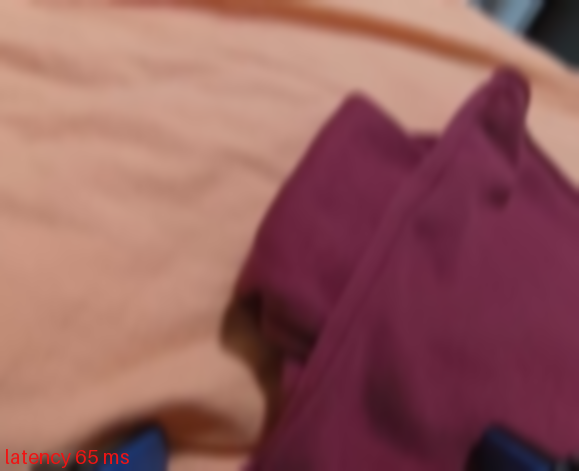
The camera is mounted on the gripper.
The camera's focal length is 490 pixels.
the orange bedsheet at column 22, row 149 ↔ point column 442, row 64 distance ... 355 mm.
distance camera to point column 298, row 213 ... 181 mm.
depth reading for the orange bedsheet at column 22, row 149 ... 177 mm.
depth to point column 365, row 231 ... 183 mm.
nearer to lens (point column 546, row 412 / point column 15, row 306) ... Point column 15, row 306.
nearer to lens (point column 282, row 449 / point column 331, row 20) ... Point column 282, row 449.
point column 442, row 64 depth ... 409 mm.
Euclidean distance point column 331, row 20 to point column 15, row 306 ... 325 mm.
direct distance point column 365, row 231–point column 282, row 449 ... 93 mm.
